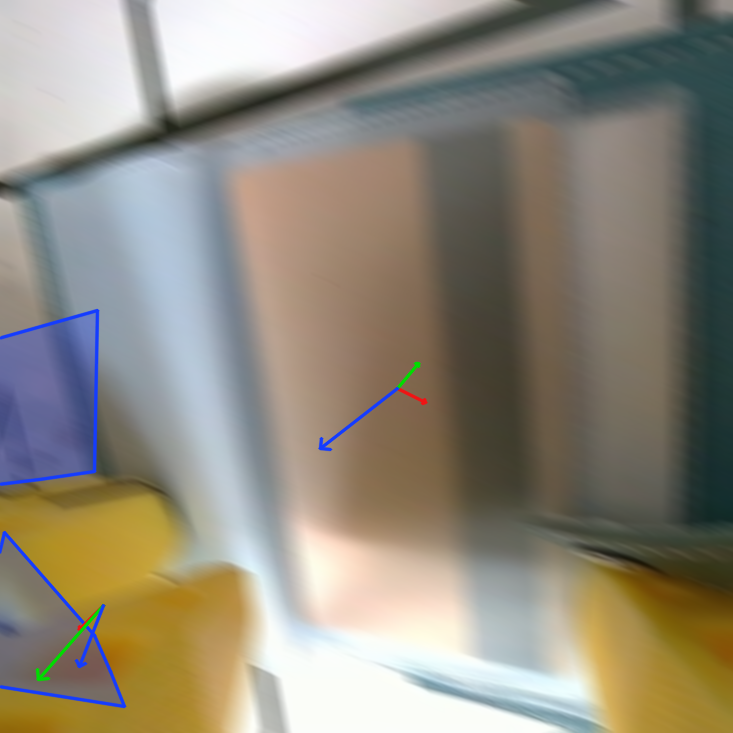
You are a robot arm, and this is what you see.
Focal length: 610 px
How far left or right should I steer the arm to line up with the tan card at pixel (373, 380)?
Left by 0.7 cm

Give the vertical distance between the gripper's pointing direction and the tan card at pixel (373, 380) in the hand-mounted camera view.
Up by 2.9 cm

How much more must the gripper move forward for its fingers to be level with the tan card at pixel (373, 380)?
1.7 cm

